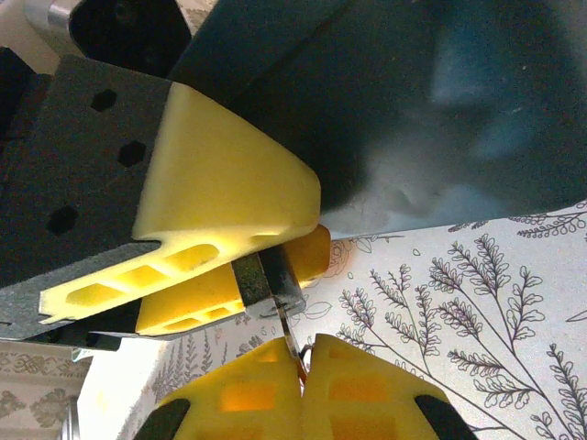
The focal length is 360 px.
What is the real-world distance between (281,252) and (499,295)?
76 mm

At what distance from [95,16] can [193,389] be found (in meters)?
0.115

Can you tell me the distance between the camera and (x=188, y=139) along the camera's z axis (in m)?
0.071

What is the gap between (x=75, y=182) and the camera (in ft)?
0.223

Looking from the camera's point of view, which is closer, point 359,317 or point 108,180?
point 108,180

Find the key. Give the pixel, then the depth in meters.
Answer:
(289, 340), 0.085 meters

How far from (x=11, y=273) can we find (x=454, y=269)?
0.129m

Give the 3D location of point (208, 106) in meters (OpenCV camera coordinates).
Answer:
(-0.018, -0.024, 0.075)

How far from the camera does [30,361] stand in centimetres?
62.4

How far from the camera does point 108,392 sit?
18.06 inches

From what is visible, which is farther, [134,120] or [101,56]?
[101,56]

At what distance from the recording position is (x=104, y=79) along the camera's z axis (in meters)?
0.078

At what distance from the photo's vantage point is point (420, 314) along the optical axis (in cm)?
13.7

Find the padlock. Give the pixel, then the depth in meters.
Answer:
(270, 280), 0.086 meters

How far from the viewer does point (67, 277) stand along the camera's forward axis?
65 mm

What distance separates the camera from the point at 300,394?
6.5 centimetres

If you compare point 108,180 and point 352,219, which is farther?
point 352,219

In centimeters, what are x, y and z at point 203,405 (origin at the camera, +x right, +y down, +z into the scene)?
(-1.6, 3.3, 6.2)

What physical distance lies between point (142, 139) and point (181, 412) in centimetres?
5.1
